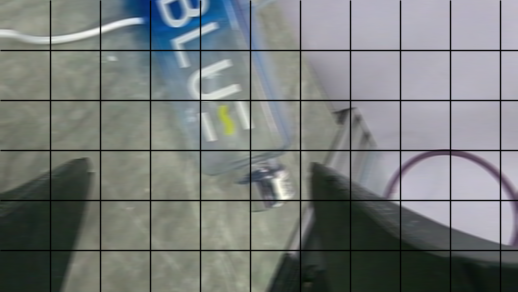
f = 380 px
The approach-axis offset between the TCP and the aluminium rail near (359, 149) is nine inches.
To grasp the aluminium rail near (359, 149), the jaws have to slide right.
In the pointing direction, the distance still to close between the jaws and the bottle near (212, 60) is four inches.
